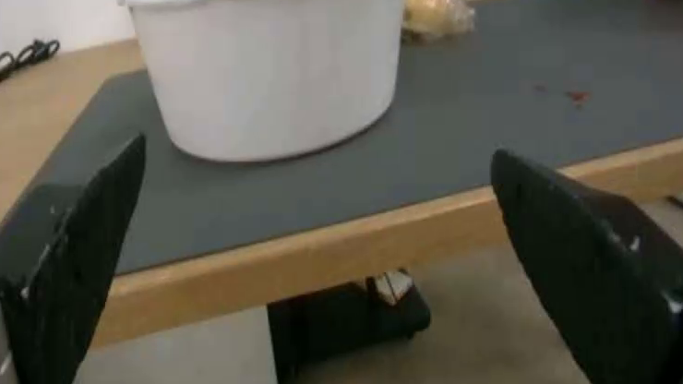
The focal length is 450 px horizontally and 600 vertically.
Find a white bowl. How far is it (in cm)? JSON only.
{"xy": [272, 51], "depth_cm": 27.5}
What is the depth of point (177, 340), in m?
1.06
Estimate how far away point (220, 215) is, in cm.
27.4
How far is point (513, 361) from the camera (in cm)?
116.7
